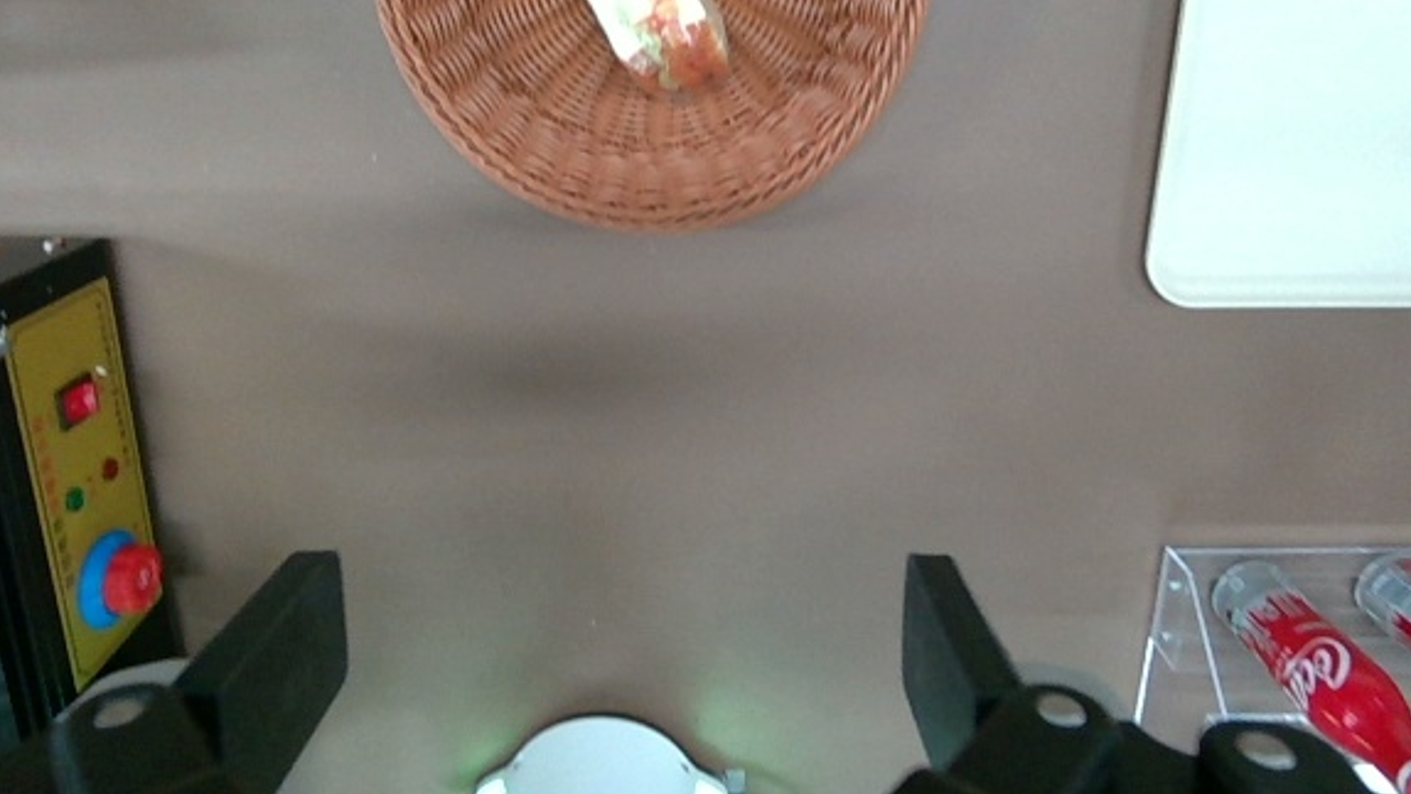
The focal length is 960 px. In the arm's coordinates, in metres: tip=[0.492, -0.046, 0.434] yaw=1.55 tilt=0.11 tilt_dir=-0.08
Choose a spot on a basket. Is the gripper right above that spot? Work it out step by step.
Basket: at (475, 77)
Going straight down, the gripper lands at: (681, 165)
Offset right in the image: about -0.117 m
Offset up in the image: about 0.052 m
Image right, in the arm's axes = (cos(yaw), sin(yaw)) = (cos(1.55), sin(1.55)) = (0.021, 1.000)
Image up, in the arm's axes = (-sin(yaw), cos(yaw)) = (-1.000, 0.021)
Move = offset right * image right + offset up * image up = -0.117 * (0.021, 1.000) + 0.052 * (-1.000, 0.021) = (-0.054, -0.116) m
Goal = tip + move = (0.492, -0.046) + (-0.054, -0.116) = (0.438, -0.162) m
Distance to move = sqrt((-0.054)^2 + (-0.116)^2) = 0.128 m
Lined up (within 0.02 m)? 0.128 >= 0.02, so no
